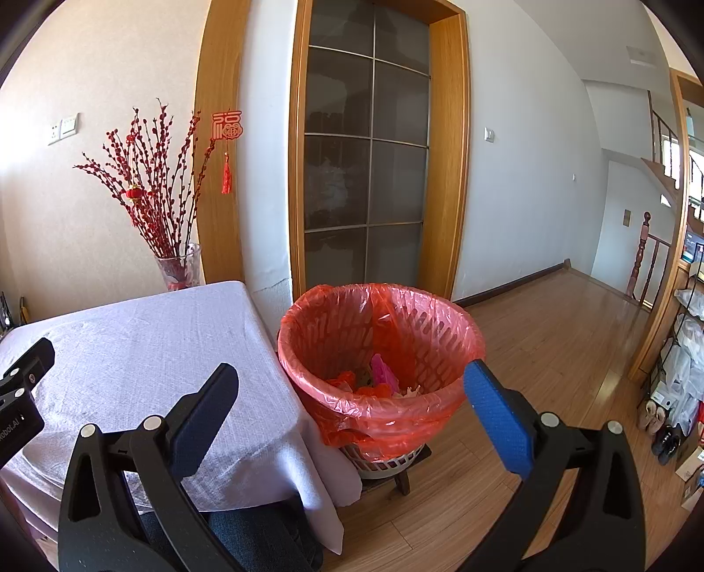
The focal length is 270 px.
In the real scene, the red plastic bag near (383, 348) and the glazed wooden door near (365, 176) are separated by 1192 mm, point to point.
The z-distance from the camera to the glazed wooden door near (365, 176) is 1446 mm.
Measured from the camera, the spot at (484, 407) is 90 mm away.
